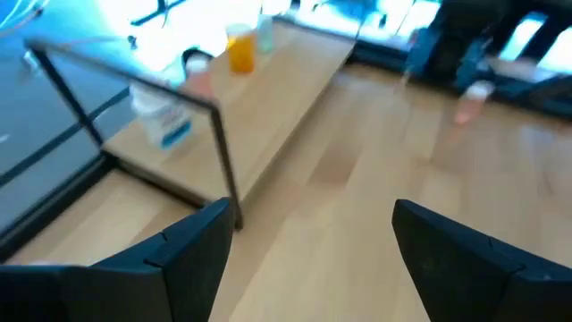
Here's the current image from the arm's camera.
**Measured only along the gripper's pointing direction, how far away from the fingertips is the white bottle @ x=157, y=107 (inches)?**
8.4 inches

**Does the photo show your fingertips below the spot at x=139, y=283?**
no

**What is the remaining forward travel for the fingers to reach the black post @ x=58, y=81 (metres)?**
0.197 metres

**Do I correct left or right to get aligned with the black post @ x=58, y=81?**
left

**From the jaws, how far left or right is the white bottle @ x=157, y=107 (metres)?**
0.152 metres left

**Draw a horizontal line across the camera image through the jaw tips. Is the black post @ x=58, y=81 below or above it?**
above

